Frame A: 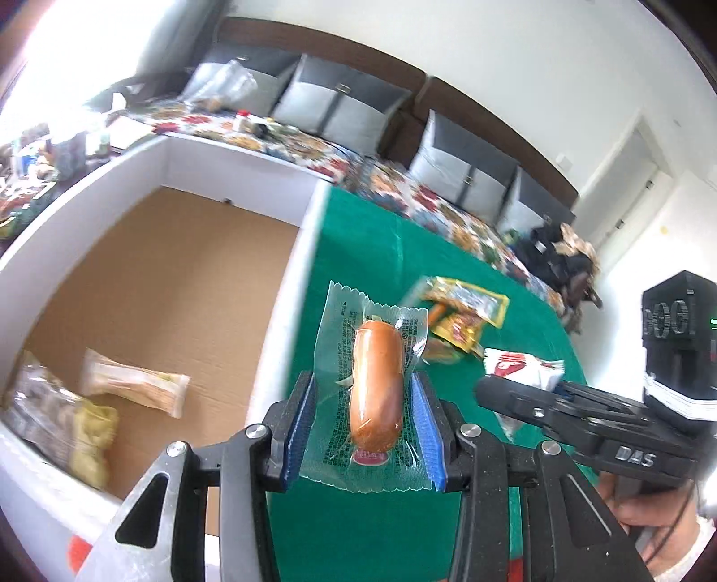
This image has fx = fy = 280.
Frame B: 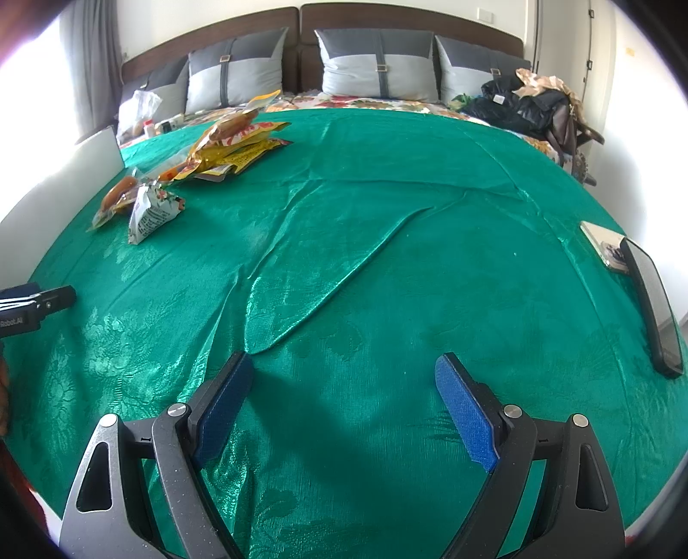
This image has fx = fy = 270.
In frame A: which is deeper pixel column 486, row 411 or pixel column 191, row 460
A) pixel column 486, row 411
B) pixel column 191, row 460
A)
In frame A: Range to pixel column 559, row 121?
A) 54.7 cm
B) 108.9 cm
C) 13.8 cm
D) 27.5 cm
B)
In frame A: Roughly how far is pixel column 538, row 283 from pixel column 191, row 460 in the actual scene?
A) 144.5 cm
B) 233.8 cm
A)
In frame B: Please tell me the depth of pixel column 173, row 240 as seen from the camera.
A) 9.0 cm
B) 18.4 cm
B)
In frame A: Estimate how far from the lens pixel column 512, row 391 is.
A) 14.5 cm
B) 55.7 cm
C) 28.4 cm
A)
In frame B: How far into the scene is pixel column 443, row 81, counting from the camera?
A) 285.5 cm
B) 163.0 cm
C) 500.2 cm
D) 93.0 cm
D)
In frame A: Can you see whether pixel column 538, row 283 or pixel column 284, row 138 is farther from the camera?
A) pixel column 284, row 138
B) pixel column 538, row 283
B)
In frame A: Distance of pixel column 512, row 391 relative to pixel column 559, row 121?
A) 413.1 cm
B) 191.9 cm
B)
